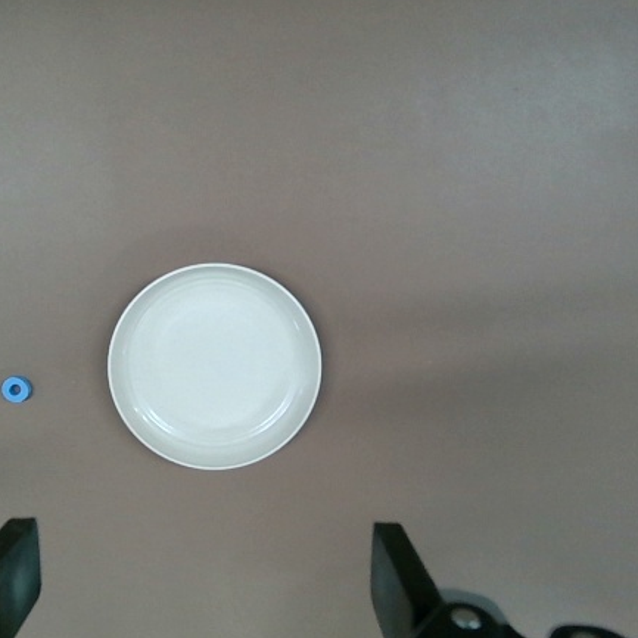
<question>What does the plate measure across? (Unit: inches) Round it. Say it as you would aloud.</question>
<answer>eight inches</answer>
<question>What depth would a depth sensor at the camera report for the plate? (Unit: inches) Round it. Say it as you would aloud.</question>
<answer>twenty-two inches</answer>
